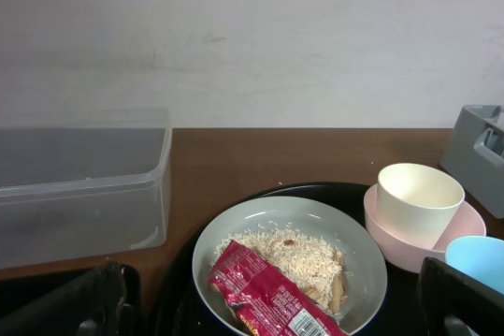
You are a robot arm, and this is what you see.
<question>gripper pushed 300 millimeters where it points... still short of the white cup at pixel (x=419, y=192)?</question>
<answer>no</answer>
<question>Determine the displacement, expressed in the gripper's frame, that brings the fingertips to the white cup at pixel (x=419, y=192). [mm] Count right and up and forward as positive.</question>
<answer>+154, -91, +205</answer>
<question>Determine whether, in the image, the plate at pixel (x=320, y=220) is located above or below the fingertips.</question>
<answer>above</answer>
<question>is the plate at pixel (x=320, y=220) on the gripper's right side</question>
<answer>yes</answer>
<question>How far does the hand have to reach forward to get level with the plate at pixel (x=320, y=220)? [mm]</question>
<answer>227</answer>
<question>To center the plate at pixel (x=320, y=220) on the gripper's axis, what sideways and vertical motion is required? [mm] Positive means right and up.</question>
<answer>+56, -143</answer>
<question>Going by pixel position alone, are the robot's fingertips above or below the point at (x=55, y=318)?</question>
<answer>above</answer>
